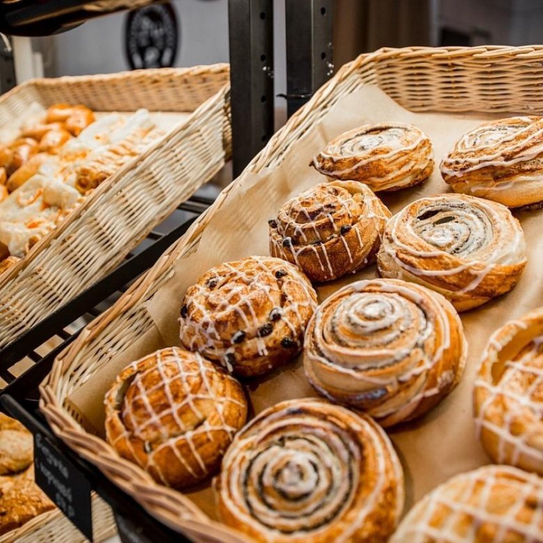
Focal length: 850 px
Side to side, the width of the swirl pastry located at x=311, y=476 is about 10.4 centimeters.
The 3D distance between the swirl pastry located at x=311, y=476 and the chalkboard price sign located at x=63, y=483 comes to 16.8 centimeters.
